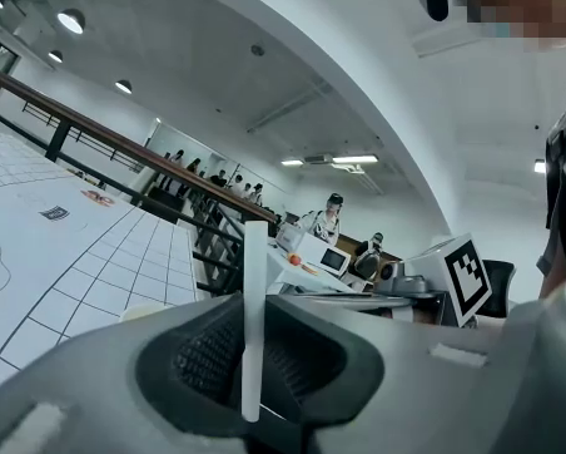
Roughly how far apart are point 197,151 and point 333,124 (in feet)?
11.956

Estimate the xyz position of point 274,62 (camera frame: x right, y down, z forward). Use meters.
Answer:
(-0.038, -2.825, 2.570)

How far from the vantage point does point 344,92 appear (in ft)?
4.185

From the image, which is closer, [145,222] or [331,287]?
[145,222]

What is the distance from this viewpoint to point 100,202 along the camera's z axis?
456 millimetres

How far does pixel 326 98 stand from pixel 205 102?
349.4 centimetres

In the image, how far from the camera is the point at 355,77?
113.3 cm

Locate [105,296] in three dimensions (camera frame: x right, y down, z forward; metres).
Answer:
(-0.273, 0.121, 0.216)

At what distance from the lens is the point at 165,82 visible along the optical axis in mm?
3679

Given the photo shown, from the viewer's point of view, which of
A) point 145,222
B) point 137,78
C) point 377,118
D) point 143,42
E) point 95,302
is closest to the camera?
point 95,302

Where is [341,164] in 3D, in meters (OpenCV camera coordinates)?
(1.370, -1.399, 4.205)

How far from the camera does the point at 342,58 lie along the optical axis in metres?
1.052

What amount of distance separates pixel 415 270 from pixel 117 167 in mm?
6317

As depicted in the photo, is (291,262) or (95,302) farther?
(291,262)

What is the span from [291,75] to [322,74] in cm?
225.2

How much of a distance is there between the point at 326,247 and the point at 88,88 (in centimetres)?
679.5

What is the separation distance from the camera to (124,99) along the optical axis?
10.986ft

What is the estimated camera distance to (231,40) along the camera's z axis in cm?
227.7

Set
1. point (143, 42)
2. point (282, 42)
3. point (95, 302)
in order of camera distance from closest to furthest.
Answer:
point (95, 302) → point (282, 42) → point (143, 42)

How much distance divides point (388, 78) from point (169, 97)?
17.203ft

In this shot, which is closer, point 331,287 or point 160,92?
point 331,287

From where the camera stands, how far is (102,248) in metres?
0.297

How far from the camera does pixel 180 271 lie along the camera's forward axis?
1.449 ft
